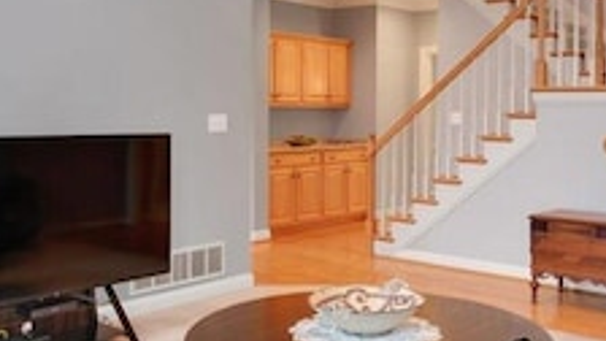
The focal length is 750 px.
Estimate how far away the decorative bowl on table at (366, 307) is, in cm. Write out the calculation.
Opposite edges: (313, 312), (423, 298)
True span ≈ 38.0 cm
Apparent span = √((423 − 313)² + (312 − 298)²) = 111 px
Distance from the camera = focal length × true span ÷ apparent span = 750 × 38.0 ÷ 111 = 256.8 cm
